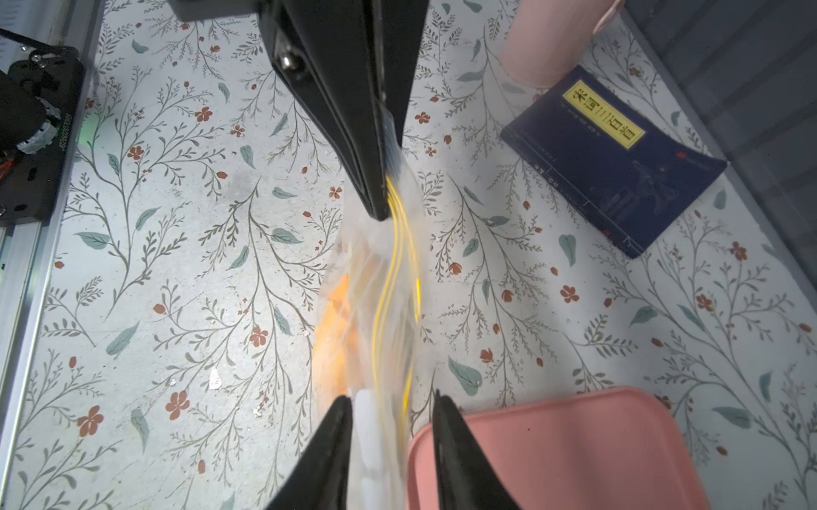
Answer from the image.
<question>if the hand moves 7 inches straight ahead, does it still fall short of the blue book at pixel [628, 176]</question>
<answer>yes</answer>
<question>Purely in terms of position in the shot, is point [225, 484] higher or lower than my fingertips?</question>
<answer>lower</answer>
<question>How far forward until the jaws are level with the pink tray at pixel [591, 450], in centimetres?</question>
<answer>7.4 centimetres</answer>
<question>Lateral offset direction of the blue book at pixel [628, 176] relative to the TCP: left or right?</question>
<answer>right</answer>
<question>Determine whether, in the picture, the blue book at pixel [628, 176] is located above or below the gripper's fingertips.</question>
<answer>above</answer>
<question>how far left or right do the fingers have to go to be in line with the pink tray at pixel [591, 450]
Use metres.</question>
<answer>right by 0.152 metres</answer>
